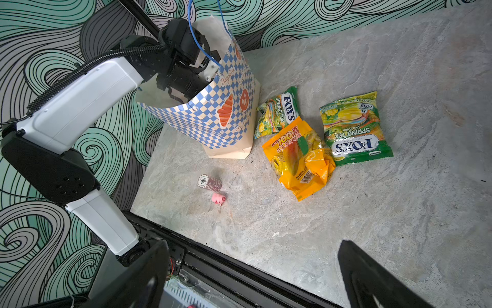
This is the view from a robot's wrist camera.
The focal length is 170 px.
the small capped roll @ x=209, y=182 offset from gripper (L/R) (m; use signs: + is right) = -0.125
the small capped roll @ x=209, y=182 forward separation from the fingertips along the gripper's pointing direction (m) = 0.358
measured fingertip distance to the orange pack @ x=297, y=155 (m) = 0.341
